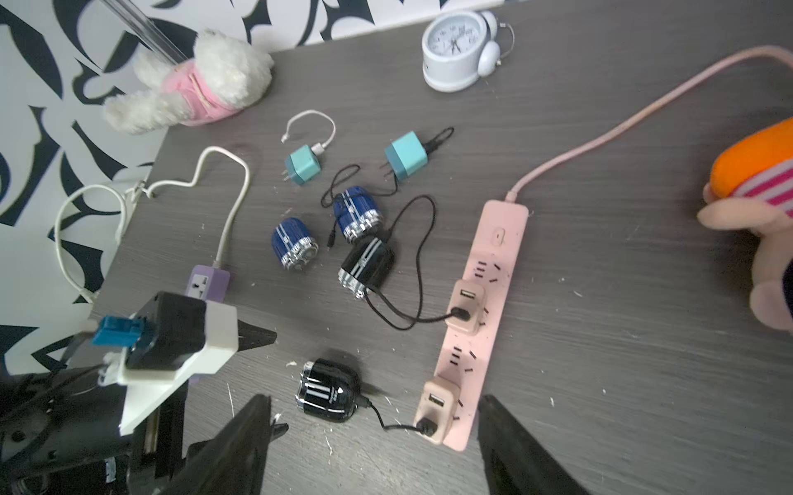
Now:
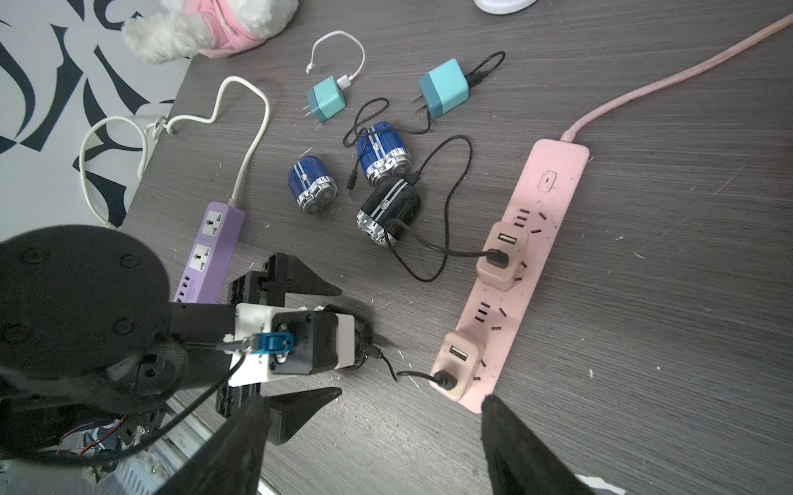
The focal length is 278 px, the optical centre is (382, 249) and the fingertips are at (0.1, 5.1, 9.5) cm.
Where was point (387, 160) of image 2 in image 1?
[362, 221]
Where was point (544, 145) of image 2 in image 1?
[493, 206]
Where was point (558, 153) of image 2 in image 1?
[504, 212]
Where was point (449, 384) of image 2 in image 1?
[430, 430]
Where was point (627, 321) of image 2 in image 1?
[575, 352]
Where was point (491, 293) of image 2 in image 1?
[461, 338]
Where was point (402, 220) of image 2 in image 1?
[379, 275]
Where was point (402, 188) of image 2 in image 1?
[377, 246]
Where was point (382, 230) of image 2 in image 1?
[361, 286]
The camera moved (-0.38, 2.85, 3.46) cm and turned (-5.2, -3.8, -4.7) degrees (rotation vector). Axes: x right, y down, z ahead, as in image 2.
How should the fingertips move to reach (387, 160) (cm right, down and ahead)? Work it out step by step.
Match in image 1: (362, 221)
Lens distortion: small, but non-square pixels can throw off triangulation
Estimated depth ≈ 31.5 cm
Right of the camera ≈ 0.5 cm
Down from the camera ≈ -9.4 cm
From the fingertips = (right, down, depth) − fingertips = (0.5, -9.4, 31.5) − (0.1, 5.1, 9.5) = (0.4, -14.5, 22.0) cm
Is that point where the fingertips would close? no
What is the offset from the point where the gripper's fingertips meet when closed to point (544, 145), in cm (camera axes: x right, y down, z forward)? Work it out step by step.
Match in image 1: (493, 206)
Lens distortion: small, but non-square pixels can throw off triangulation
Estimated depth ≈ 25.1 cm
Right of the camera ≈ 14.7 cm
Down from the camera ≈ -8.8 cm
From the fingertips = (right, down, depth) − fingertips = (14.7, -8.8, 25.1) − (0.1, 5.1, 9.5) = (14.6, -13.9, 15.6) cm
Is that point where the fingertips would close? no
